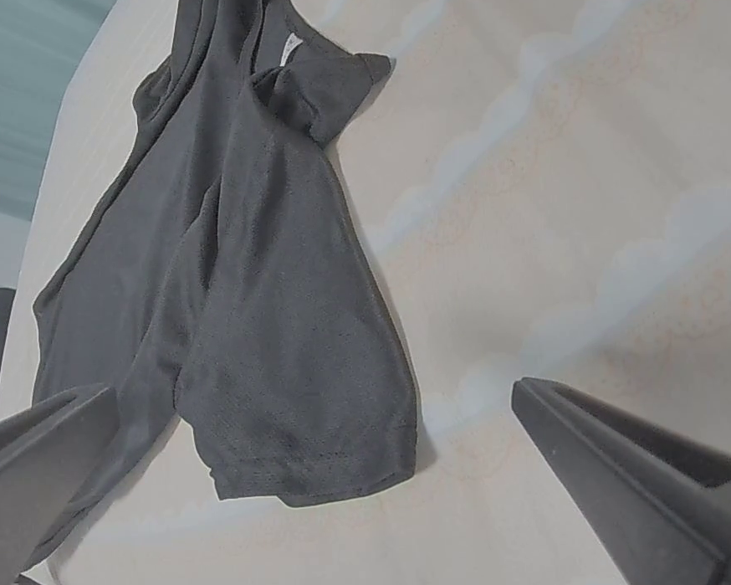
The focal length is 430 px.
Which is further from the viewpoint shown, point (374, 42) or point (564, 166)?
point (374, 42)

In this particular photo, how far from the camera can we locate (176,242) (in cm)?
31.0

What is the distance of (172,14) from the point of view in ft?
1.535

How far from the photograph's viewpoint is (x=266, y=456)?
199mm

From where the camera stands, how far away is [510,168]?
151 mm

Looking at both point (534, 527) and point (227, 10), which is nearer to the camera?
point (534, 527)

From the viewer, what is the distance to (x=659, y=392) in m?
0.113

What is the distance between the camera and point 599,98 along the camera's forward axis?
130 millimetres

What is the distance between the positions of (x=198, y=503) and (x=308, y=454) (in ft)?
0.349

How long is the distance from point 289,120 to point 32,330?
71.0 centimetres

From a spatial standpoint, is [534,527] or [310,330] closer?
[534,527]

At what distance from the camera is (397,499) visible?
0.532 ft

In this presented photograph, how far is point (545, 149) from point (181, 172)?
28.5 centimetres

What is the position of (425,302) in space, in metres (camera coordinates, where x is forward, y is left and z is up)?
(0.169, -0.023, -0.004)

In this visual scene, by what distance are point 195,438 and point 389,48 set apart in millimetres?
236

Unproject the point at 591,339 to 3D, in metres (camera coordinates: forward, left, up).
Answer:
(0.128, -0.068, -0.016)

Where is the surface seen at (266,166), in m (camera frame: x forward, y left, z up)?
(0.218, 0.052, 0.065)

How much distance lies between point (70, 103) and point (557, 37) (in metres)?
1.291

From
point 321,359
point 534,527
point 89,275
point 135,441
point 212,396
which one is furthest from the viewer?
point 89,275

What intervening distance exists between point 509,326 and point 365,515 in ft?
0.301

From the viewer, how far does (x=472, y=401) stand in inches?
5.92

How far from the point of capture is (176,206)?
0.320 m

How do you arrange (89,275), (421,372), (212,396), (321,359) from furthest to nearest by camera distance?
(89,275), (212,396), (321,359), (421,372)
